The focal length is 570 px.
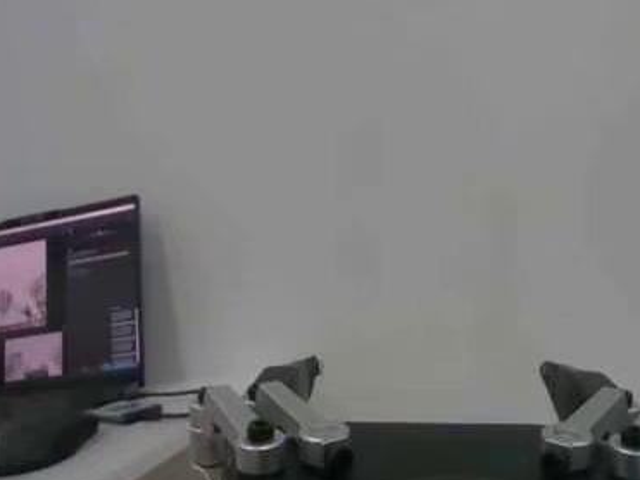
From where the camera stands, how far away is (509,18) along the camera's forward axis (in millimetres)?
644

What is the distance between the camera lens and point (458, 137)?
2.195 feet

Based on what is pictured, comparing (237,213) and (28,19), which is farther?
(28,19)

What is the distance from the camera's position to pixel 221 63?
80.1cm

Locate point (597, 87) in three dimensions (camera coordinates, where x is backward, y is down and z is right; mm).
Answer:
(-603, -174, 316)

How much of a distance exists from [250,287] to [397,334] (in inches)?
8.25

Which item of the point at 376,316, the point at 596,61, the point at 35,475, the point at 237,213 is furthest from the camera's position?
the point at 237,213

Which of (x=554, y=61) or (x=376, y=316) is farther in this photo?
(x=376, y=316)

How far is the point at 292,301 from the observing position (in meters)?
0.758

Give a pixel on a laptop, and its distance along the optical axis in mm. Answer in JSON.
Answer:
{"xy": [37, 299], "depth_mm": 863}

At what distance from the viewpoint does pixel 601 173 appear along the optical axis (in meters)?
0.602

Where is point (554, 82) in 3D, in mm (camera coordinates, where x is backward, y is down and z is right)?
(-623, -184, 272)

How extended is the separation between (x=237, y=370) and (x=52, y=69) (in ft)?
1.746

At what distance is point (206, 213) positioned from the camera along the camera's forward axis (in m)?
0.809

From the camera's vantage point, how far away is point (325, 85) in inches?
29.12

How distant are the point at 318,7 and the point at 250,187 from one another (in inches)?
9.89

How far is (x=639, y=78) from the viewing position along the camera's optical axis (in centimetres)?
58.5

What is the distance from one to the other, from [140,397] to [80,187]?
353 mm
